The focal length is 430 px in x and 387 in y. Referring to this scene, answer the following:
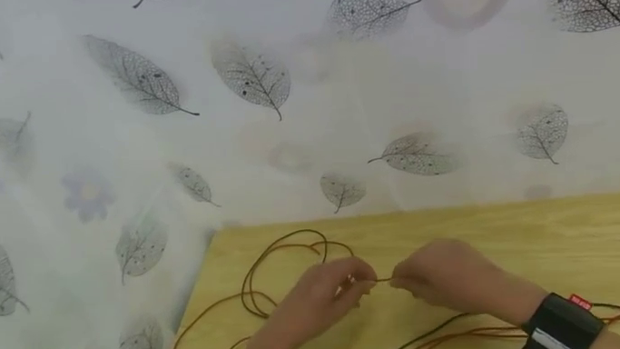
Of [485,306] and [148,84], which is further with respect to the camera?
[148,84]

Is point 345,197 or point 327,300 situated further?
point 345,197

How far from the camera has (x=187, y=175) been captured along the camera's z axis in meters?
0.745

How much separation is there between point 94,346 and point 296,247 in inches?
13.00

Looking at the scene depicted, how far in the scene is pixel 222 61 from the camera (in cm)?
56.9

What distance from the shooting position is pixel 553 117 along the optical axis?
58.4 centimetres

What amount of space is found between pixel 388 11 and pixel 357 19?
38 mm

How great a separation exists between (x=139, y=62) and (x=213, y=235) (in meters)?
0.405

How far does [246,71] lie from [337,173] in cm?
25.0

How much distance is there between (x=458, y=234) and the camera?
0.694m

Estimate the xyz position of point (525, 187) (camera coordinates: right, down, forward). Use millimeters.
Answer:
(354, 23, 689)

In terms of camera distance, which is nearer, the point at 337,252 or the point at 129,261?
the point at 129,261

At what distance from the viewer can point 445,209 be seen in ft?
2.428

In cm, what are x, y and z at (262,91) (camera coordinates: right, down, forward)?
(-6.6, -12.8, 59.2)

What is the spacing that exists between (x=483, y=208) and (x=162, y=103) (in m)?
0.545

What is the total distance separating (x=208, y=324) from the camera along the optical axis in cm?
70.9

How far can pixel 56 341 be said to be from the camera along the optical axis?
0.528 metres

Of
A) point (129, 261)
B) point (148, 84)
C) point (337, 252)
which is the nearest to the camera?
point (148, 84)

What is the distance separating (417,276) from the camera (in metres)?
0.505

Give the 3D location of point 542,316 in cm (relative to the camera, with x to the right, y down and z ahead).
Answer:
(22.1, 15.0, 40.8)

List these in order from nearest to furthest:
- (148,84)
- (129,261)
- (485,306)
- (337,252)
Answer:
(485,306) → (148,84) → (129,261) → (337,252)

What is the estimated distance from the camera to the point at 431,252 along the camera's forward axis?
1.627ft

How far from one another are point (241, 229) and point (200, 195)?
109 mm
